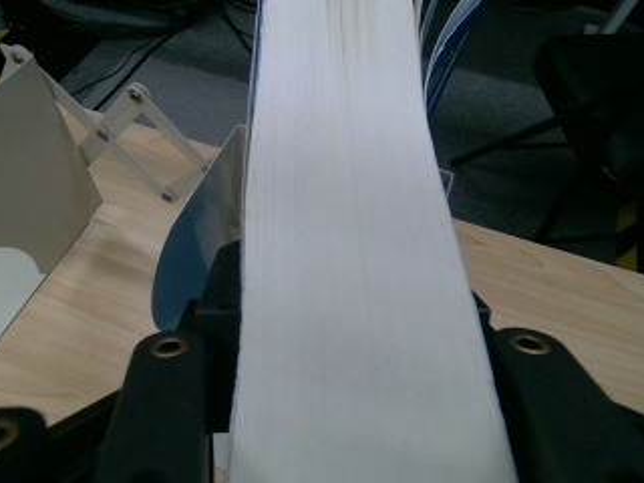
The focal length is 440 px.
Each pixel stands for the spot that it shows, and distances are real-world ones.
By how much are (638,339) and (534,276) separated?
0.282 ft

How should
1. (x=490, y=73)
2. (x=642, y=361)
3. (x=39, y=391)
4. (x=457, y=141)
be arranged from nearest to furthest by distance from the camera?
(x=39, y=391), (x=642, y=361), (x=457, y=141), (x=490, y=73)

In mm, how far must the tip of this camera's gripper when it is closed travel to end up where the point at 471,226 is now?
314

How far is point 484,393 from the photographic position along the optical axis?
0.212 feet

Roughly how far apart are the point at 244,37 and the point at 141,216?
4.547ft

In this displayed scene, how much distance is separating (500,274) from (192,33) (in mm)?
1545

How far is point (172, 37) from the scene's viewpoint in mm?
1528

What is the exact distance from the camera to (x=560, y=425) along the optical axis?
58mm

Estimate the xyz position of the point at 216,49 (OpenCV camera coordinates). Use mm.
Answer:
(-375, -680, 1516)

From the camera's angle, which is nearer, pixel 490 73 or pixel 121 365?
pixel 121 365

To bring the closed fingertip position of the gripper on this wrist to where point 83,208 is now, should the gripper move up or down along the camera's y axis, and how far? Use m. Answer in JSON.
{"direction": "up", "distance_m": 0.032}

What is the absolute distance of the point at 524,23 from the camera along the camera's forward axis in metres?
1.78

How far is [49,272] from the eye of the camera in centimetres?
32.4

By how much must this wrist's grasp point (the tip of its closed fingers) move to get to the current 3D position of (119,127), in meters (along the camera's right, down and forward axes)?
(-0.124, -0.077, 0.147)

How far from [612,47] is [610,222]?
0.57 metres

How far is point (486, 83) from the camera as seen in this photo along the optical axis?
1565mm

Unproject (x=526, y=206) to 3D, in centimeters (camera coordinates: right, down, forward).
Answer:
(58.1, -10.1, 130.4)

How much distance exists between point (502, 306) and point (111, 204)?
0.34 meters

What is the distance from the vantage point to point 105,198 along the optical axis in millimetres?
367

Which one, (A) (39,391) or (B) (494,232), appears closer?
(A) (39,391)

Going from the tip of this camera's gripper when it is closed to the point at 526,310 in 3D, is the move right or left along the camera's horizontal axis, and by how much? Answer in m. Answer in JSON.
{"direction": "right", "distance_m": 0.162}

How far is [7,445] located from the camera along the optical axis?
0.171 feet

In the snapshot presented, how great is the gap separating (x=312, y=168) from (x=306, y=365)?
0.119 ft

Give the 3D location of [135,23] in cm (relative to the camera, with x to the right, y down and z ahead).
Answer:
(-66.9, -78.5, 151.2)

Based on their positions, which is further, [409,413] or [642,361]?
[642,361]

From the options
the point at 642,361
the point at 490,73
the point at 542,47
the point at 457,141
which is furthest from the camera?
the point at 490,73

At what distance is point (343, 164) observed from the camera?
83mm
